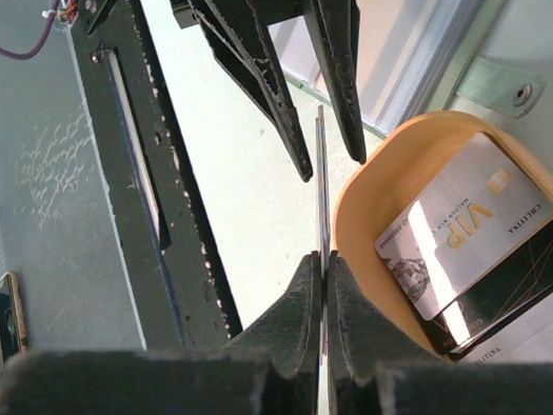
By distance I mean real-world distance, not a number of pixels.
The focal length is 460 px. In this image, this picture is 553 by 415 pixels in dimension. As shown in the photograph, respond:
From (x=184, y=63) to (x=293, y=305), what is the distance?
1.175ft

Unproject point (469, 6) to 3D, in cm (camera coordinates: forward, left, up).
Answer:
(22.1, -9.8, 10.2)

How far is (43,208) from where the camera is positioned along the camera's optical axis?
2.061 feet

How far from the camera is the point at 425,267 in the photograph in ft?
0.75

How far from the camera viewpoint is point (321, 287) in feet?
0.38

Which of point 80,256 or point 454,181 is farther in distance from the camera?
point 80,256

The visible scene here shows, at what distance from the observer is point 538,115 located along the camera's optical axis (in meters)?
0.20

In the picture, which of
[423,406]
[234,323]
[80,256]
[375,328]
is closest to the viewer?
[423,406]

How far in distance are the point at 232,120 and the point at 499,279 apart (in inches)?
9.39

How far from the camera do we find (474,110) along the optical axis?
22.6 centimetres

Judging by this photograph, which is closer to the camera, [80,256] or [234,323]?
[234,323]

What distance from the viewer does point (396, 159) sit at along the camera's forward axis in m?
0.23

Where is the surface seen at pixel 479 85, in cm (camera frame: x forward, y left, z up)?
(22.2, -10.4, 6.2)

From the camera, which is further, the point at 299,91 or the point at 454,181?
the point at 299,91

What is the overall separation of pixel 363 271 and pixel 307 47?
0.502 ft

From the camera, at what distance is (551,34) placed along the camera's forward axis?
0.20 m

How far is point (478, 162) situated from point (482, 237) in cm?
3.6

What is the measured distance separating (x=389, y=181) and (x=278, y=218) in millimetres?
108

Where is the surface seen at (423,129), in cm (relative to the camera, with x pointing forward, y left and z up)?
(21.0, -7.0, 3.7)

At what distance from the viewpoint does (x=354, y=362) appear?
0.07 m

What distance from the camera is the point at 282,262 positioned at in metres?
0.32

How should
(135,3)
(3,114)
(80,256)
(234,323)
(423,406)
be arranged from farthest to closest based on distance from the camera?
(3,114) > (80,256) > (135,3) > (234,323) > (423,406)

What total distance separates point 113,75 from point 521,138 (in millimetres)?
427
